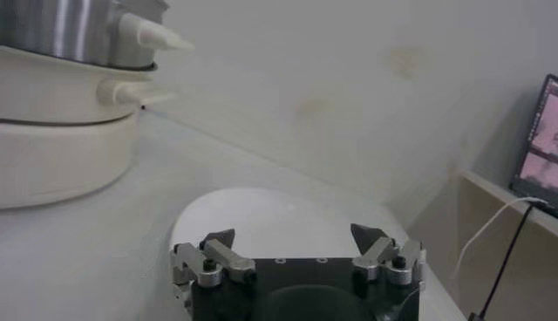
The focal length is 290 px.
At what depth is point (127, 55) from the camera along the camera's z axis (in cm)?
27.7

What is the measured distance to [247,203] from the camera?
406mm

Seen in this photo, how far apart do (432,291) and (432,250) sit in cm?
38.8

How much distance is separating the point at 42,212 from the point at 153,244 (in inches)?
4.19

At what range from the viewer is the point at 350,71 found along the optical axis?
634 millimetres

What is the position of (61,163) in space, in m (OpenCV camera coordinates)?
(-0.201, -0.002, 0.259)

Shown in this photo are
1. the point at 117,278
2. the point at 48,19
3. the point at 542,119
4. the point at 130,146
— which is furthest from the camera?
the point at 542,119

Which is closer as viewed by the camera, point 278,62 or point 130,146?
point 130,146

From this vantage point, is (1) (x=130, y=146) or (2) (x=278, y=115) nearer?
(1) (x=130, y=146)

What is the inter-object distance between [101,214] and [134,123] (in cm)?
11.9

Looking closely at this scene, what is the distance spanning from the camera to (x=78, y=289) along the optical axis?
216 millimetres

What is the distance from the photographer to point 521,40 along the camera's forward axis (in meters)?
0.61

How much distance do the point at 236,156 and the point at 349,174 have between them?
27.6 cm

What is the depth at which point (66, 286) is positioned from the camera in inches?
8.46

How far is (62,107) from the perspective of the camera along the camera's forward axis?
24.2 centimetres

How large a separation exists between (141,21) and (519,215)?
0.62 metres

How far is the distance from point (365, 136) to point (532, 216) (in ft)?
1.10

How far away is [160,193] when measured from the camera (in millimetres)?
376

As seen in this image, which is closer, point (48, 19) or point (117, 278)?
point (48, 19)

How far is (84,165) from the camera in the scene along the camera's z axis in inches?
11.08

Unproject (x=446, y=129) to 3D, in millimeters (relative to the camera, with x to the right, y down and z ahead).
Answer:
(386, -84, 665)

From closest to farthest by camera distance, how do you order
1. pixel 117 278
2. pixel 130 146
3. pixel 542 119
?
pixel 117 278 → pixel 130 146 → pixel 542 119

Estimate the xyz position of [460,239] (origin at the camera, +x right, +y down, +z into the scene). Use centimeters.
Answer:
(45.6, 18.7, 72.3)
